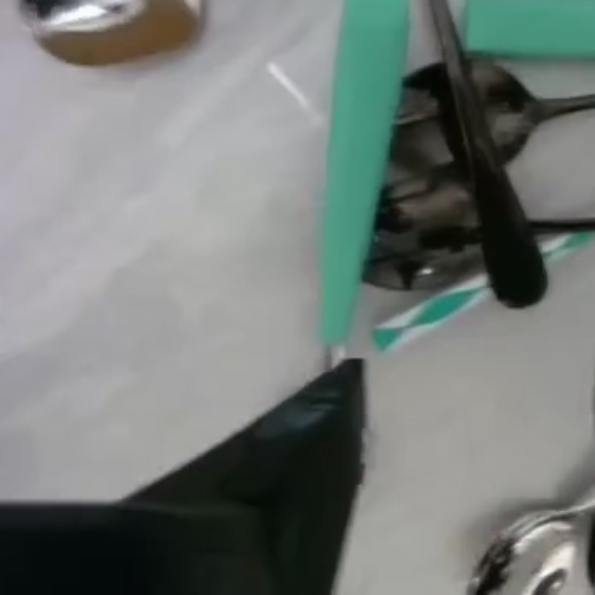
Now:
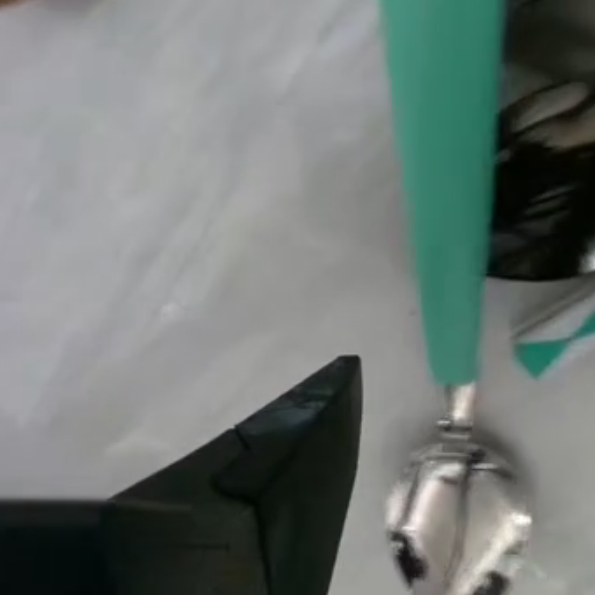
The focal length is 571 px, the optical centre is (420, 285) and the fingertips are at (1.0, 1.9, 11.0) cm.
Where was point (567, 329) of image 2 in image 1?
[404, 321]
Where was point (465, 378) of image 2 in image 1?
[339, 341]
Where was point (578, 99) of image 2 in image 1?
[423, 188]
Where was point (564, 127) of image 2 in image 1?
[414, 201]
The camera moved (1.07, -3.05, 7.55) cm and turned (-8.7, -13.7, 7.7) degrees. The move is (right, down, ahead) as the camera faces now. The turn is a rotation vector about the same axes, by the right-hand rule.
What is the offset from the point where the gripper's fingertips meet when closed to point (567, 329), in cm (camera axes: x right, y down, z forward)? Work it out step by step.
Same point in image 1: (404, 321)
Lens distortion: small
With the camera's turn undone = (404, 321) rotated by (8.7, 13.7, -7.7) degrees = (542, 226)
Parallax in y = 226 - 329 = -103 px
Pixels from centre = 226 - 285 = -59 px
Depth = (focal length · move down - pixels from centre · move ahead) / parallax = (571 · (-3.05) - (-59) · 7.55) / (-103) = (-1741.55 - (-445.45)) / (-103) = -1296.1 / (-103) = 12.6 cm
Right of the camera = (x - centre x) · depth / focal length = (567 - 420) · 12.6 / 571 = 3.2 cm
Down from the camera = (y - centre y) · depth / focal length = (329 - 285) · 12.6 / 571 = 1.0 cm
From the fingertips = (right, down, depth) - fingertips = (3.2, 1.0, 12.6) - (1.0, 1.9, 11.0) = (2.2, -0.9, 1.6) cm
Between the fingers? no
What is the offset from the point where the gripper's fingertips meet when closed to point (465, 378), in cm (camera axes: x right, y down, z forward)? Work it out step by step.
Same point in image 1: (339, 341)
Lens distortion: small
With the camera's turn undone = (339, 341) rotated by (8.7, 13.7, -7.7) degrees = (478, 255)
Parallax in y = 255 - 378 = -123 px
Pixels from centre = 255 - 285 = -30 px
Depth = (focal length · move down - pixels from centre · move ahead) / parallax = (571 · (-3.05) - (-30) · 7.55) / (-123) = (-1741.55 - (-226.5)) / (-123) = -1515.05 / (-123) = 12.3 cm
Right of the camera = (x - centre x) · depth / focal length = (465 - 420) · 12.3 / 571 = 1.0 cm
Down from the camera = (y - centre y) · depth / focal length = (378 - 285) · 12.3 / 571 = 2.0 cm
From the fingertips = (right, down, depth) - fingertips = (1.0, 2.0, 12.3) - (1.0, 1.9, 11.0) = (0.0, 0.1, 1.3) cm
Between the fingers? maybe
